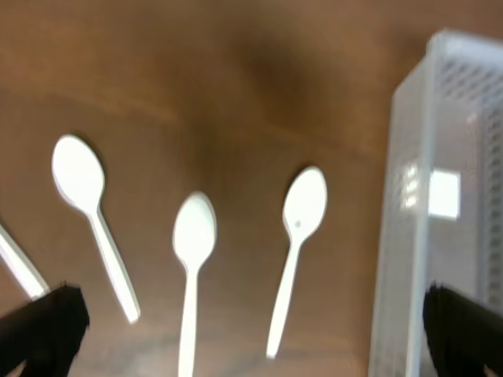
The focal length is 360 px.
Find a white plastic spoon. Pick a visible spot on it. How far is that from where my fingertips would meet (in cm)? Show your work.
Where the fingertips would meet: at (246, 305), depth ≈ 9.5 cm
White plastic spoon: at (194, 228), depth ≈ 32.8 cm
Ahead = object depth − fingertip depth = 32.8 − 9.5 = 23.3 cm
Right of the fingertips ≈ -4.9 cm
Down from the fingertips ≈ 1.2 cm
Distance = √(ahead² + right² + down²) = √(23.3² + (-4.9)² + 1.2²) = 23.8 cm
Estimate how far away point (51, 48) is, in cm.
35.2
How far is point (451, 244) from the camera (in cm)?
35.7
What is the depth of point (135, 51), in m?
0.361
